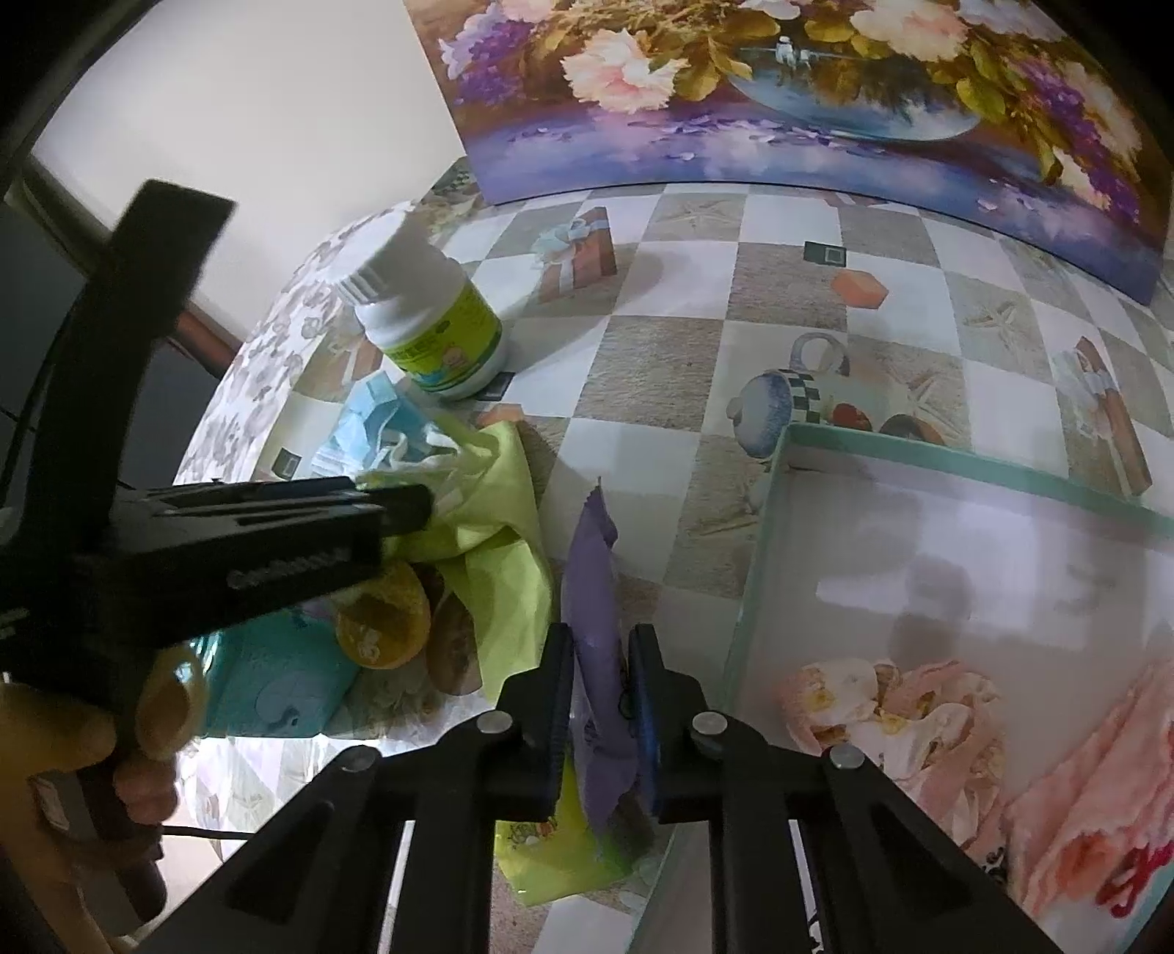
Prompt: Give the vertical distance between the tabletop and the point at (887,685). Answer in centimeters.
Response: Approx. 2.3 cm

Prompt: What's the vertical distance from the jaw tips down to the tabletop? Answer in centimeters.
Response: Approx. 3.9 cm

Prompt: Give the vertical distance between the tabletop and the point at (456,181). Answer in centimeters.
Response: Approx. 1.8 cm

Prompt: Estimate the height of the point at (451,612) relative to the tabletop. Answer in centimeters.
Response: Approx. 0.0 cm

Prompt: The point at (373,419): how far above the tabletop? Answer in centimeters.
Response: Approx. 3.8 cm

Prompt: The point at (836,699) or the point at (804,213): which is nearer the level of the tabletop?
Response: The point at (804,213)

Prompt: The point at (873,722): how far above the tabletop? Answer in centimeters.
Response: Approx. 2.7 cm

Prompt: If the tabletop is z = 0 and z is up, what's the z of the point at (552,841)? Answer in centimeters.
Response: Approx. 2.4 cm

